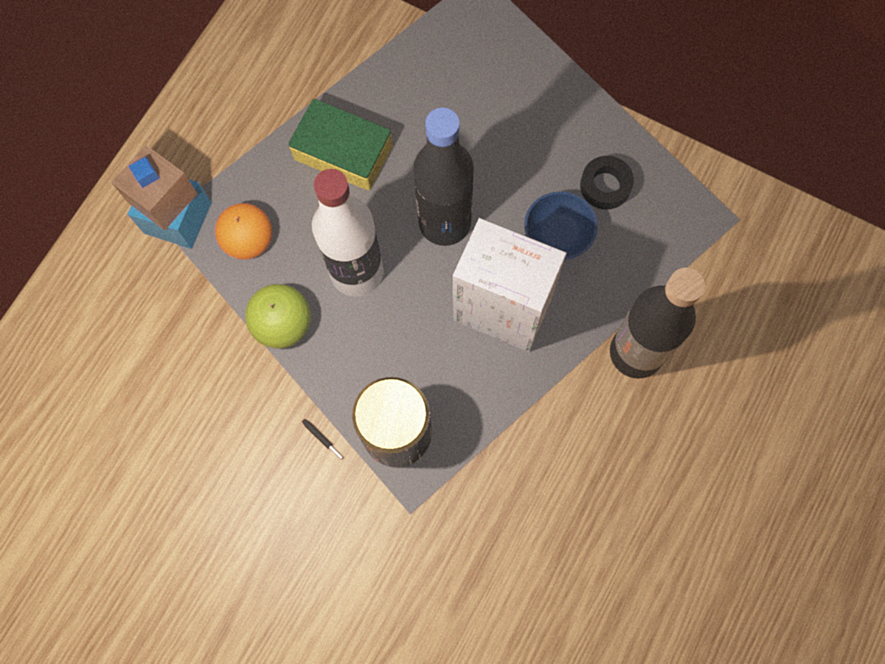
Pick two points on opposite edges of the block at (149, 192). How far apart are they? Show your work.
Real size: about 5.8 cm
Opposite edges: (135, 208), (173, 166)
Apparent size = sqrt((173 - 135)^2 + (208 - 166)^2) = 57 px
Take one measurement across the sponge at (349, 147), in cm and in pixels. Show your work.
Real size: about 10.4 cm
Opposite edges: (298, 126), (383, 162)
Apparent size = sqrt((383 - 298)^2 + (162 - 126)^2) = 92 px
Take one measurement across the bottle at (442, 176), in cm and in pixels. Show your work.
Real size: about 5.8 cm
Opposite edges: (414, 176), (473, 176)
Apparent size = 473 - 414 = 59 px
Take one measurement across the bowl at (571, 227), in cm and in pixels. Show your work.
Real size: about 7.9 cm
Opposite edges: (532, 204), (593, 240)
Apparent size = sqrt((593 - 532)^2 + (240 - 204)^2) = 71 px
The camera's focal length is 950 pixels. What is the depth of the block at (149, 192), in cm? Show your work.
Distance from the camera = focal length * real size / apparent size = 950 * 5.8 / 57 = 96.7 cm
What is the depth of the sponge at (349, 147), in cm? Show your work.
Distance from the camera = focal length * real size / apparent size = 950 * 10.4 / 92 = 107.4 cm
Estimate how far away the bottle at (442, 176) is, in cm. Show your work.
Distance from the camera = focal length * real size / apparent size = 950 * 5.8 / 59 = 93.4 cm
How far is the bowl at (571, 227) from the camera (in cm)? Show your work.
Distance from the camera = focal length * real size / apparent size = 950 * 7.9 / 71 = 105.7 cm
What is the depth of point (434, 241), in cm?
106.1
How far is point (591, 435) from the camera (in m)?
1.008
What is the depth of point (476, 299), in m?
0.935
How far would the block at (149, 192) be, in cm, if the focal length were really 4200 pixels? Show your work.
Distance from the camera = focal length * real size / apparent size = 4200 * 5.8 / 57 = 427.4 cm
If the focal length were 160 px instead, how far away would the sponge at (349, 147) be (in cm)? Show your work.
Distance from the camera = focal length * real size / apparent size = 160 * 10.4 / 92 = 18.1 cm
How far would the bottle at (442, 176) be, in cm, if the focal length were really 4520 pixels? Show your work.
Distance from the camera = focal length * real size / apparent size = 4520 * 5.8 / 59 = 444.3 cm
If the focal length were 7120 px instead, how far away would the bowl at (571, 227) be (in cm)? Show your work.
Distance from the camera = focal length * real size / apparent size = 7120 * 7.9 / 71 = 792.2 cm
